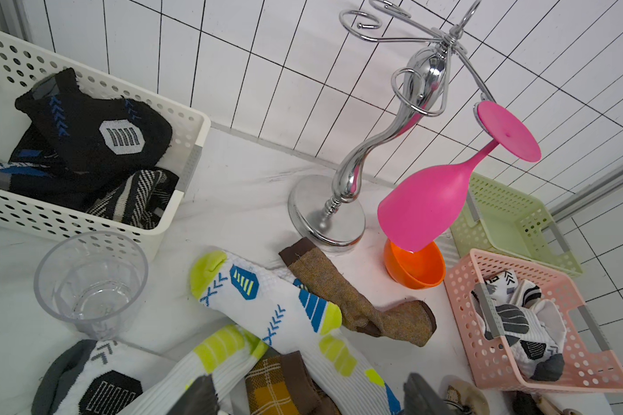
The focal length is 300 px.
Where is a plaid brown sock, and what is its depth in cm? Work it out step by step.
Location: (406, 322)
Opposite edges: (281, 258), (428, 338)
Span in pixels = √((428 − 281)² + (338 − 258)²) = 167 px
Physical span ≈ 25.3 cm
Depth = focal length × physical span ÷ span in pixels = 300 × 25.3 ÷ 167 = 45.4 cm
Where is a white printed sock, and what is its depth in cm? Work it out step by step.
Location: (294, 321)
Opposite edges: (210, 253), (394, 413)
Span in pixels = √((394 − 210)² + (413 − 253)²) = 244 px
Physical span ≈ 30.6 cm
Depth = focal length × physical span ÷ span in pixels = 300 × 30.6 ÷ 244 = 37.6 cm
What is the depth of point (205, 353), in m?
0.308
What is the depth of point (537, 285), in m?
0.637
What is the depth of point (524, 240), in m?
0.781
